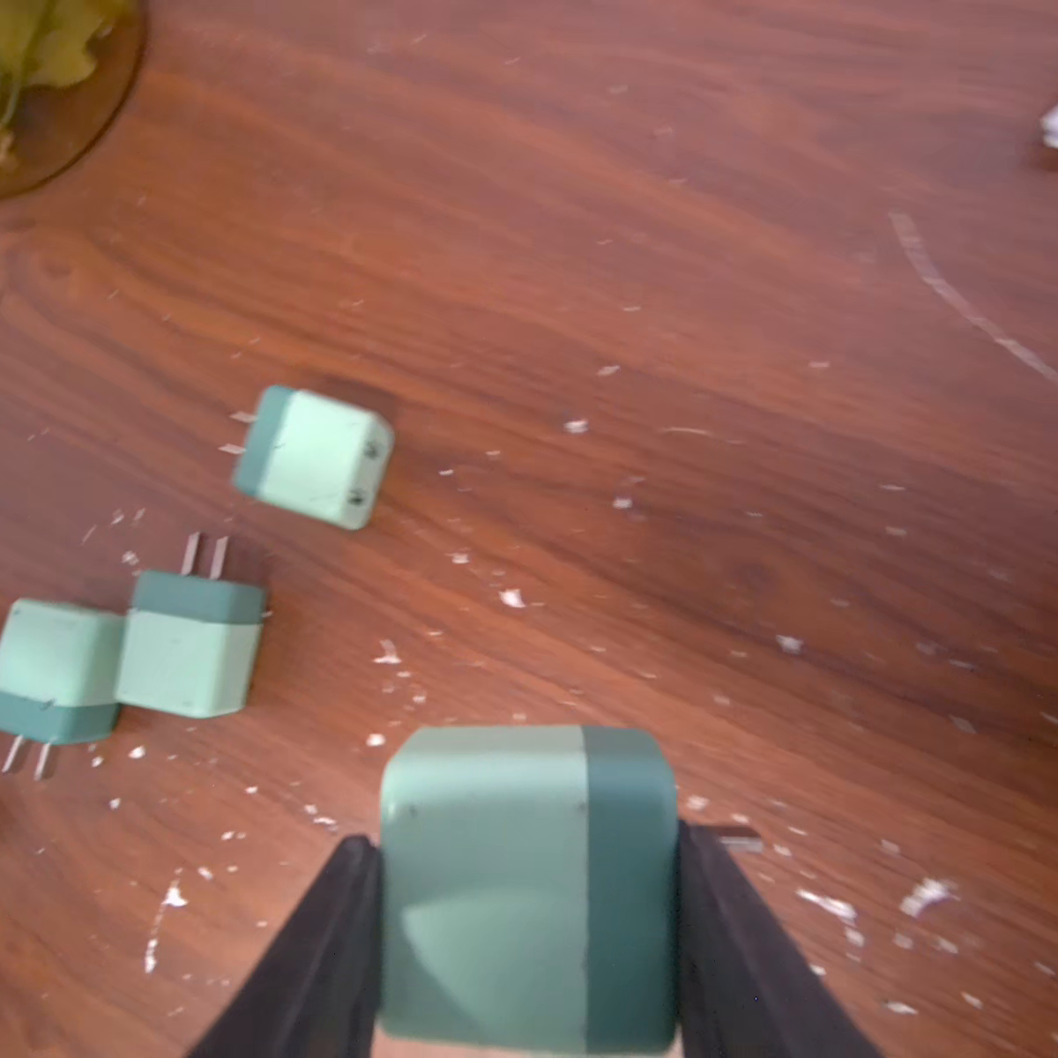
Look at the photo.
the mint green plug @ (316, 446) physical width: 0.056 meters
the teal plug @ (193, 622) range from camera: 0.228 meters
